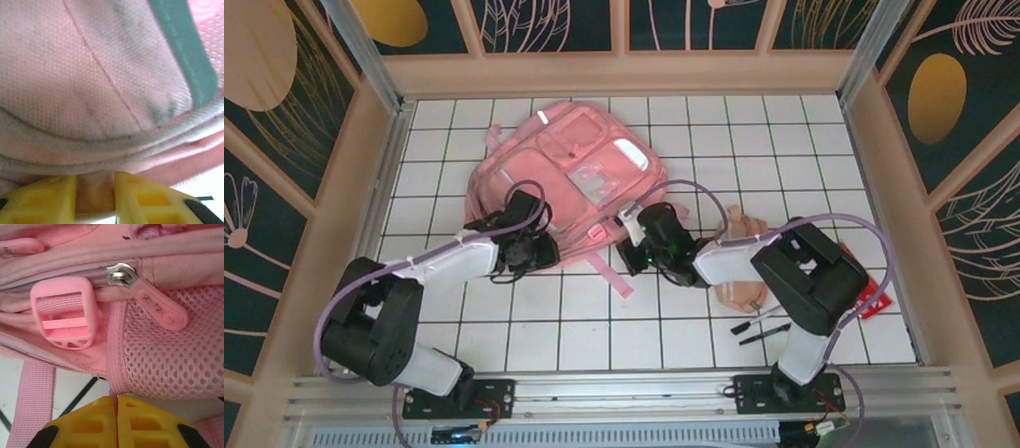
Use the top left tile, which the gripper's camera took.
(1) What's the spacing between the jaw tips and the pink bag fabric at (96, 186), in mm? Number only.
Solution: 7
